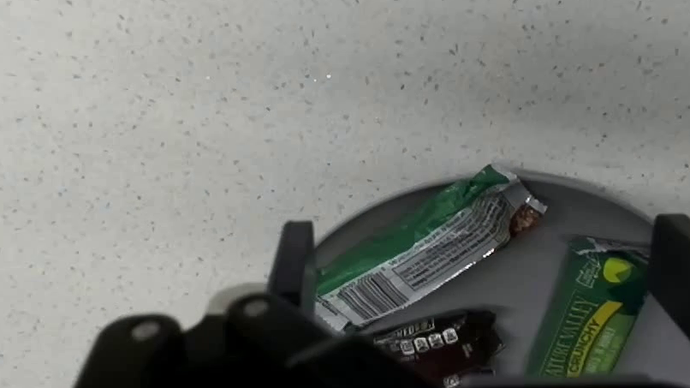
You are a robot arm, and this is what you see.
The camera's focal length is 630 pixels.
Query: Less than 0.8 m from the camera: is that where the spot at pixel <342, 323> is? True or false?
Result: true
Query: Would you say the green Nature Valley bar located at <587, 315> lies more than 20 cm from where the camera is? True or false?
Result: true
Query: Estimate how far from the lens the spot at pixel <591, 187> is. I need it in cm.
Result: About 32.0 cm.
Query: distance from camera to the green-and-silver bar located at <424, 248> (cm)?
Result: Estimated at 31.8 cm.
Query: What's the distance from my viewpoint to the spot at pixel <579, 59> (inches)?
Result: Estimated at 11.5 in.
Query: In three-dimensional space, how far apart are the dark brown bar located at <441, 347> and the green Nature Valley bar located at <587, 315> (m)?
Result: Best guess: 0.081 m.
